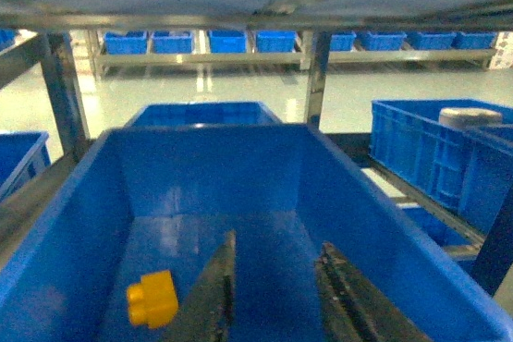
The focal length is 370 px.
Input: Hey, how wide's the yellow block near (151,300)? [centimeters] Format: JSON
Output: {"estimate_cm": 5.8}
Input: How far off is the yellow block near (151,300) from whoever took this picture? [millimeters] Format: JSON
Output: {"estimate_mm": 443}
